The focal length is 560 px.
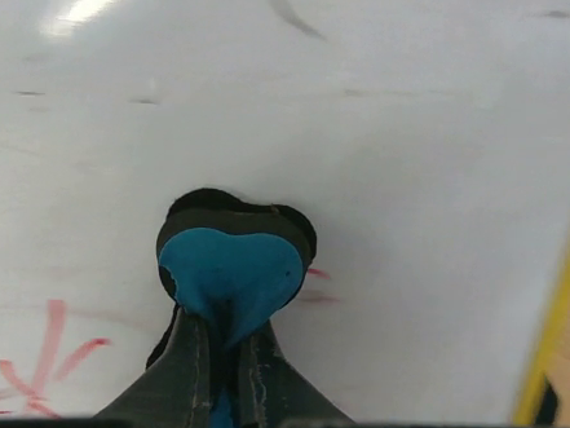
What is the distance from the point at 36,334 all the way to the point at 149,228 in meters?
0.05

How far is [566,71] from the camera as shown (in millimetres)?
132

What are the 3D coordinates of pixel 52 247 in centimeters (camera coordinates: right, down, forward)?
(-6.1, 0.9, 14.2)

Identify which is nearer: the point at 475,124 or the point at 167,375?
the point at 167,375

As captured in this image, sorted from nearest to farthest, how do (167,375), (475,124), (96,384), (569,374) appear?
(167,375) < (475,124) < (96,384) < (569,374)

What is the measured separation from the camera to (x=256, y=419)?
7.5 centimetres

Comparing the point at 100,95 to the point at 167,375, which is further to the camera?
the point at 100,95

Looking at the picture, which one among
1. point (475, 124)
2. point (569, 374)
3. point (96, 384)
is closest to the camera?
point (475, 124)

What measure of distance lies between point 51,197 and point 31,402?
0.234 ft

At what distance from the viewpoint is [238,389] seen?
0.304 feet

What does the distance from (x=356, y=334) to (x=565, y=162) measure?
69mm

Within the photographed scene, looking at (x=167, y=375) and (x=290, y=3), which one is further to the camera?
(x=290, y=3)

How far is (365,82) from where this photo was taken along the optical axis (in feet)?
0.43

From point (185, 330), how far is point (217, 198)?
35 millimetres

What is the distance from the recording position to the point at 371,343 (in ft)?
0.53

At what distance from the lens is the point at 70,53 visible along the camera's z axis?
122 millimetres

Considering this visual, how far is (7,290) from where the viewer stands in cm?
14.6

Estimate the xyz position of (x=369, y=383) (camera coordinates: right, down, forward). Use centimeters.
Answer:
(2.5, 5.1, 16.9)

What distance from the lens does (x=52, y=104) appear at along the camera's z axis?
12.7 cm

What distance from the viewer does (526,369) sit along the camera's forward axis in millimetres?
168

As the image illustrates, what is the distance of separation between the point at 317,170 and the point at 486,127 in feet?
0.13

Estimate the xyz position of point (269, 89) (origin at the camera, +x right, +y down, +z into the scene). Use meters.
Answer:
(-0.004, -0.028, 0.129)
